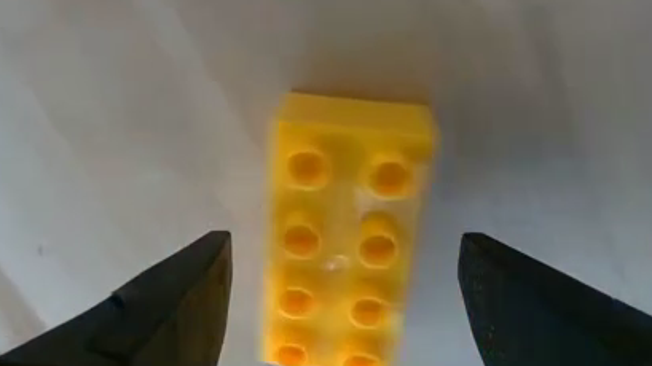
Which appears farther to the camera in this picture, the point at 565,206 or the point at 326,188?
the point at 565,206

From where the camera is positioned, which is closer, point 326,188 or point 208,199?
point 326,188

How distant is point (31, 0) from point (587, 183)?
13.8cm

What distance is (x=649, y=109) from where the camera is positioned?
11.5cm

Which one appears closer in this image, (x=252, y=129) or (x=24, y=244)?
(x=252, y=129)

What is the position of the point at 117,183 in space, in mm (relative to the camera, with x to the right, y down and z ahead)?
(-56, 0, 136)

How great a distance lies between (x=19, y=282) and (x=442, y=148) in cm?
13.1

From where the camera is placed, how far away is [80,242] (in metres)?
0.145

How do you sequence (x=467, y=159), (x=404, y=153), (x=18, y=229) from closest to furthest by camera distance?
(x=404, y=153), (x=467, y=159), (x=18, y=229)

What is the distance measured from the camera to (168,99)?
0.124m

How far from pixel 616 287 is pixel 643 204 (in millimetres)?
24

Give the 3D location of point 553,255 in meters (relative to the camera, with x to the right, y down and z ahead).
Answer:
(0.057, 0.018, 0.133)

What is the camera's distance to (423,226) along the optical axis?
13.3 centimetres

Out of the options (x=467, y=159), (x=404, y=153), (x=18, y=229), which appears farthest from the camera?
(x=18, y=229)

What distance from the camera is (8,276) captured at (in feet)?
0.504

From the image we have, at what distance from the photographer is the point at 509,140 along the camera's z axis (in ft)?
0.396

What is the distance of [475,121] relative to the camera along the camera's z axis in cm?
11.9

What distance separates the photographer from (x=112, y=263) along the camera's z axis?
14.8 centimetres

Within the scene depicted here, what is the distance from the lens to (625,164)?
0.396 ft

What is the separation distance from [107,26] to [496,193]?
0.101 m

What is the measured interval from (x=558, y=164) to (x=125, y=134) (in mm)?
106

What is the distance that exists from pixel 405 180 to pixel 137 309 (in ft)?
0.177

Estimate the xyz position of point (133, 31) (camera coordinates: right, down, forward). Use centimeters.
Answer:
(-4.5, -3.5, 11.7)
